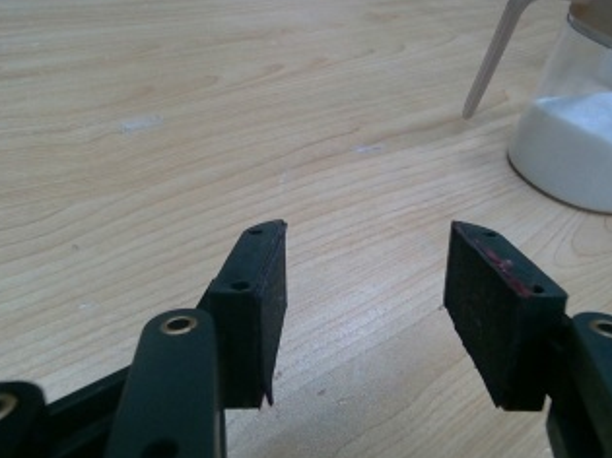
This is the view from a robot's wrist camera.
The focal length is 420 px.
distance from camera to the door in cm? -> not in the image
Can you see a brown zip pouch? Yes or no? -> no
i need the depth for the surface at <216, 127>
(in cm) -> 23.8cm
